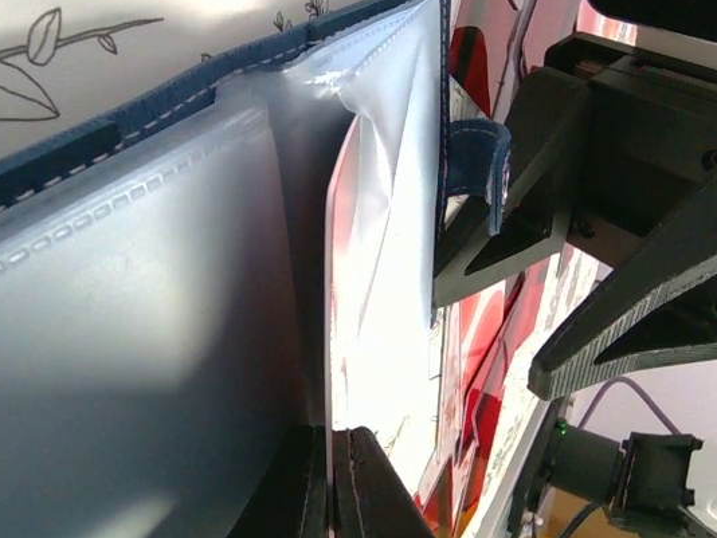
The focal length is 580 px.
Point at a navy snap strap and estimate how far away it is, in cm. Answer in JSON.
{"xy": [480, 136], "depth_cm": 14.2}
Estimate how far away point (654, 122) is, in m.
0.163
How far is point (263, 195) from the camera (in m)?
0.092
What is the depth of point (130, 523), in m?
0.083
